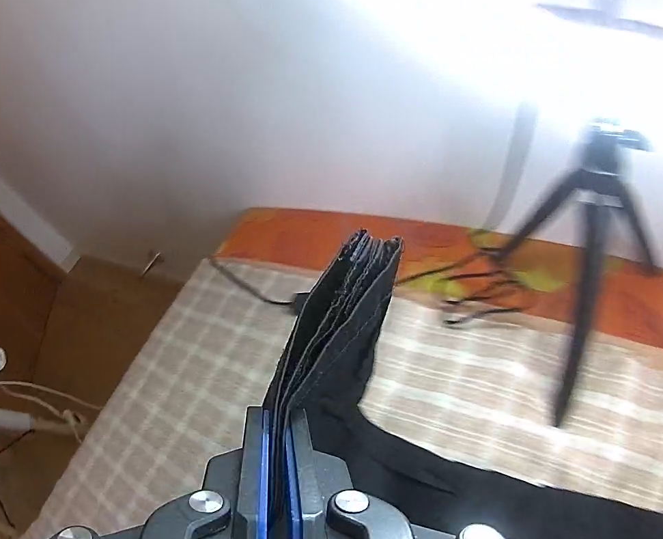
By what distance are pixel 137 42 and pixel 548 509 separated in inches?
25.68

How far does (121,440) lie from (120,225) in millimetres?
693

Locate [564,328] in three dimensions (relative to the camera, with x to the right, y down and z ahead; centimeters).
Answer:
(19.9, 4.5, 31.3)

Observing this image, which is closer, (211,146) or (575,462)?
(575,462)

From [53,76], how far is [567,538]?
0.912 metres

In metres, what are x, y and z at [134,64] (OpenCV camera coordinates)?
(-0.261, -0.294, 0.489)

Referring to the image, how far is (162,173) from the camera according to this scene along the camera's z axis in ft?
2.234

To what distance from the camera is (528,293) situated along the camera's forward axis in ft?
1.138

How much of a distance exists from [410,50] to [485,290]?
229mm

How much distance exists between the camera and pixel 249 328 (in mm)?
444

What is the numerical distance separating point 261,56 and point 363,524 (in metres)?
0.455

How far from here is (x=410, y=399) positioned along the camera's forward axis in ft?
1.066

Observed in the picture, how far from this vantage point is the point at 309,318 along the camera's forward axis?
0.448 ft

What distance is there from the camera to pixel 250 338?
433 mm

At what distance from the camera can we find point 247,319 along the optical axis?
1.490 feet

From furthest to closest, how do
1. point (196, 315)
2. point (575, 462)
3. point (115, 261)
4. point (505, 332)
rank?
point (115, 261) > point (196, 315) > point (505, 332) > point (575, 462)

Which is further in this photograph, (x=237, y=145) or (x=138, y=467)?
(x=237, y=145)

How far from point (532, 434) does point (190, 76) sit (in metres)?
0.533

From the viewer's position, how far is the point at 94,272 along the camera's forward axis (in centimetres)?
124.6

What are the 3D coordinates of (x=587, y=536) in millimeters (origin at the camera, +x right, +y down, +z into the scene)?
(184, 170, 201)

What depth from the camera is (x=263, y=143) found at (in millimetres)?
526

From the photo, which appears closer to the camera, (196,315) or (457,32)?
(457,32)

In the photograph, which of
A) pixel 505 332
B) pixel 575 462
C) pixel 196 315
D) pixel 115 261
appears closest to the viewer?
pixel 575 462
